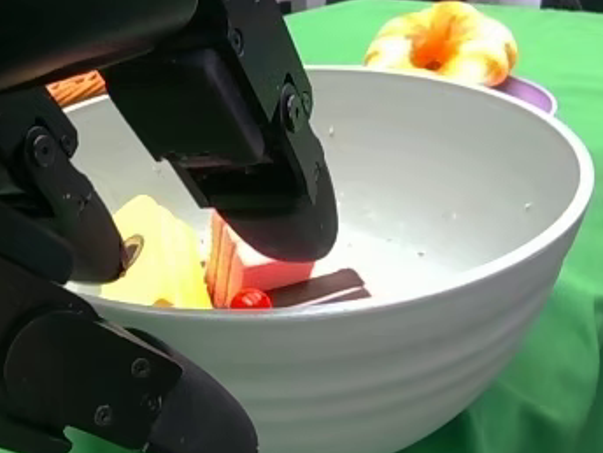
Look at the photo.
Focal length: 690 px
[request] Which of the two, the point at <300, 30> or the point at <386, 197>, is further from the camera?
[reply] point at <300, 30>
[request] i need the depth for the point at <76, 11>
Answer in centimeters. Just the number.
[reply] 8.1
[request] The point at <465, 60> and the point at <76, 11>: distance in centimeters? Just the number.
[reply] 44.8
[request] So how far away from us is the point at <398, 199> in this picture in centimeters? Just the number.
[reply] 33.0
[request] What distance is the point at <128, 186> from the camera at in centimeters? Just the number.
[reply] 30.4
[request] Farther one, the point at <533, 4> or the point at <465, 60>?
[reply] point at <533, 4>
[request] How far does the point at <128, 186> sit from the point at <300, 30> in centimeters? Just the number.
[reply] 53.2
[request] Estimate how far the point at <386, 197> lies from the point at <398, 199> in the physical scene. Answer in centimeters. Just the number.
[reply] 0.6
